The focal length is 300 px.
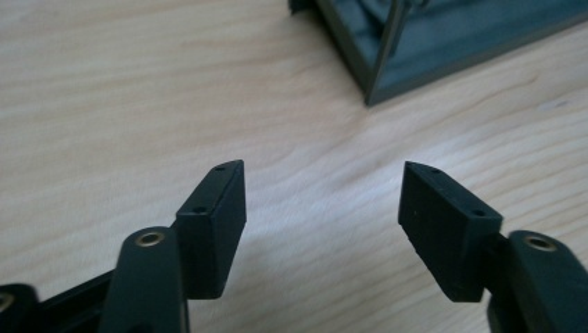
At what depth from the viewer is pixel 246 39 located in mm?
185

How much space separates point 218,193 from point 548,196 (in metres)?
0.152

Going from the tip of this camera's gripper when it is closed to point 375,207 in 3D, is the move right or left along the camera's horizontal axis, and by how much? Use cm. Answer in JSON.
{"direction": "right", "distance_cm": 2.6}

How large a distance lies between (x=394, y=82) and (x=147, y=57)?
139 mm

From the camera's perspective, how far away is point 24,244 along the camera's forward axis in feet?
0.385

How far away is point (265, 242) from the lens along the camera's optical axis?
0.123 meters

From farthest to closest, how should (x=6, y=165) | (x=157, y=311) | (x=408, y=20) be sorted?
1. (x=408, y=20)
2. (x=6, y=165)
3. (x=157, y=311)

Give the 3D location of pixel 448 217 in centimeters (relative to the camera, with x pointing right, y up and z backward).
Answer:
(3.9, -1.3, -7.5)

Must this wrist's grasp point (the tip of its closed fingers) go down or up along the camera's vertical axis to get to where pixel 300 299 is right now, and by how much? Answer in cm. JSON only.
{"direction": "down", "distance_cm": 4.2}

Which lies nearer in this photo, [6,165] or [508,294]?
[508,294]

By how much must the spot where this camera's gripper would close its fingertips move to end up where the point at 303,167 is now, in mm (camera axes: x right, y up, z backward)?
(-5, 7, -28)

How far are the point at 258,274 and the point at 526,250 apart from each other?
0.086 m

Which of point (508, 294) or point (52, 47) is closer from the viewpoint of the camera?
point (508, 294)

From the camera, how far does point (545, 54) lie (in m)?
0.190

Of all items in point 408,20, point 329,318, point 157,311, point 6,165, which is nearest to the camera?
point 157,311

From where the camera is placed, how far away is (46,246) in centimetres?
11.8

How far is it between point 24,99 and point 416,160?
0.201 meters

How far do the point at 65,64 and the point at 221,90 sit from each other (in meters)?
0.090

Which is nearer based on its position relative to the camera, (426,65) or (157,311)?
(157,311)

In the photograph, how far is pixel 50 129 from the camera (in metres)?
0.145

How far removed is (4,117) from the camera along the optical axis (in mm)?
147

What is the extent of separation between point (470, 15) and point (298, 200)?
148mm

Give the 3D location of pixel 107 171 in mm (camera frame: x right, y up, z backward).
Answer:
(-84, -2, -135)

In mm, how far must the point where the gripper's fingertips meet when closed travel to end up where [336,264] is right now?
33

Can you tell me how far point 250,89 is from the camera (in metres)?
0.164

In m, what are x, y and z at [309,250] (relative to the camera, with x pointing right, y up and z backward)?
(0.006, -0.034, -0.122)

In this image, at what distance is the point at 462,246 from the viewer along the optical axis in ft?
0.229
